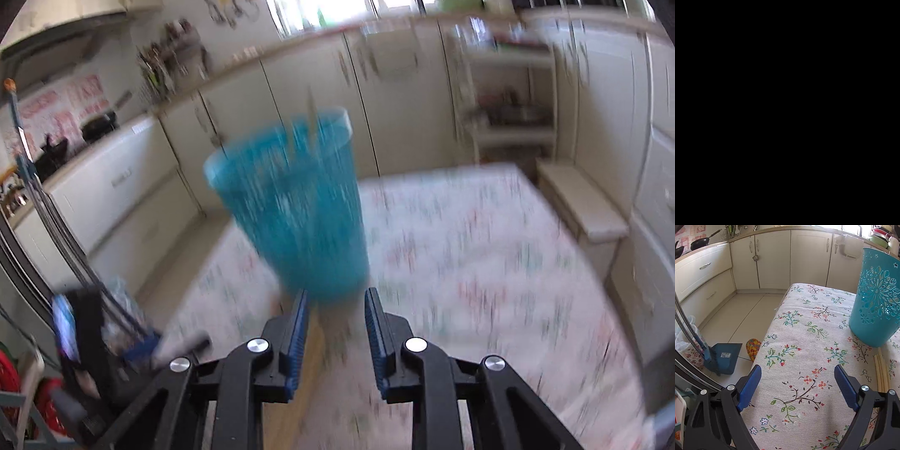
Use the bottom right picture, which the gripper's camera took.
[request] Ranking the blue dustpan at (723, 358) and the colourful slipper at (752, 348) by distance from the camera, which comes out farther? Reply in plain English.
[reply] When the blue dustpan at (723, 358) and the colourful slipper at (752, 348) are compared by camera distance, the farther is the blue dustpan.
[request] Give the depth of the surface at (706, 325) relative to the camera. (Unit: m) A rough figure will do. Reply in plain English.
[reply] The depth of the surface at (706, 325) is 0.88 meters.
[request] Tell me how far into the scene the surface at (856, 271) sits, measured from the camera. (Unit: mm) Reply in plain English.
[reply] Along the camera's viewing axis, the surface at (856, 271) is 680 millimeters out.
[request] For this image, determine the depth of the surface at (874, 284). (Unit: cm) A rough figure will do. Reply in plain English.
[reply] From where the picture was taken, the surface at (874, 284) is about 10 centimeters away.
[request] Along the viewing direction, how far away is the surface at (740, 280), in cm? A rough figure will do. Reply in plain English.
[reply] Measured from the camera, the surface at (740, 280) is 108 centimeters away.
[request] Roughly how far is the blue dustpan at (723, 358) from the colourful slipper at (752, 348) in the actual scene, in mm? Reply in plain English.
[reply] The vector from the blue dustpan at (723, 358) to the colourful slipper at (752, 348) has a length of 276 millimeters.
